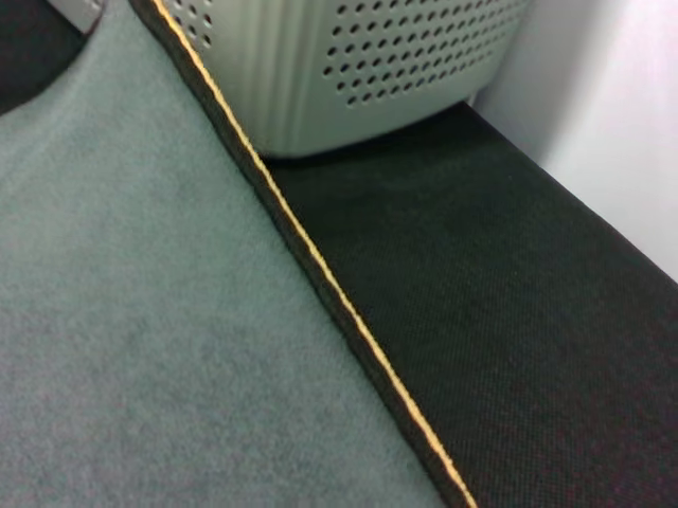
**What's the depth to the point at x=353, y=62?**
29.7 cm

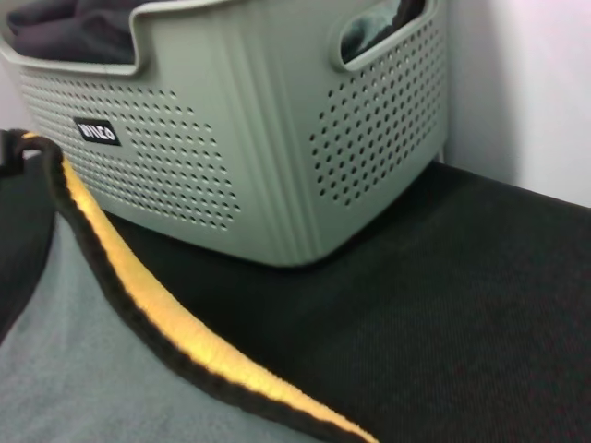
**What's the depth to the point at x=156, y=16?**
29.4 cm

